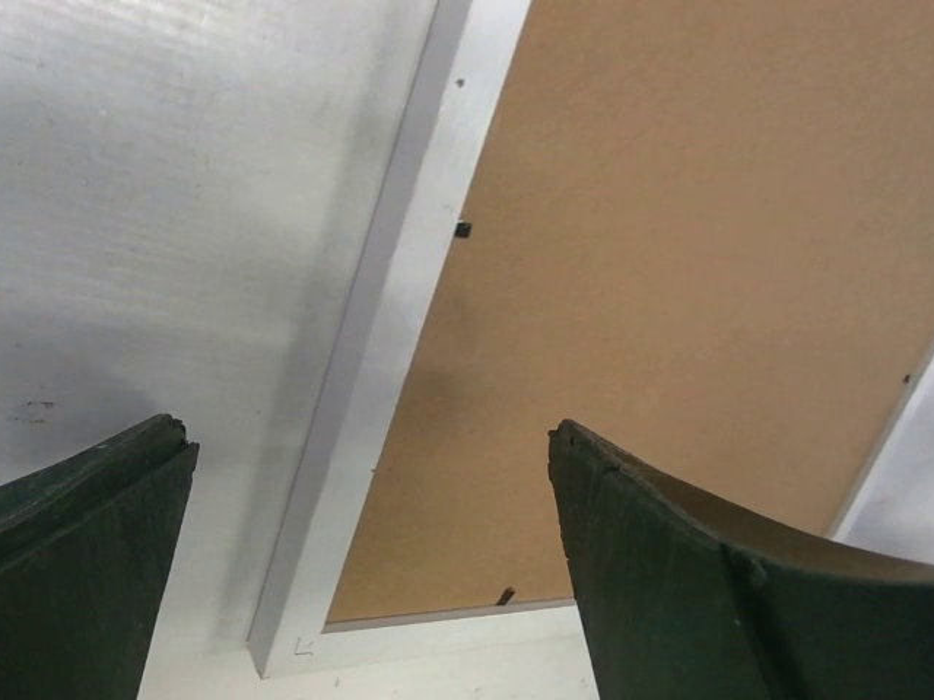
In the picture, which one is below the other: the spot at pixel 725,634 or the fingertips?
the spot at pixel 725,634
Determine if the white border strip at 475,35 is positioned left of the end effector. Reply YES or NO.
NO
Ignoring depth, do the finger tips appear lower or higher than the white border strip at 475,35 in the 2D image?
lower
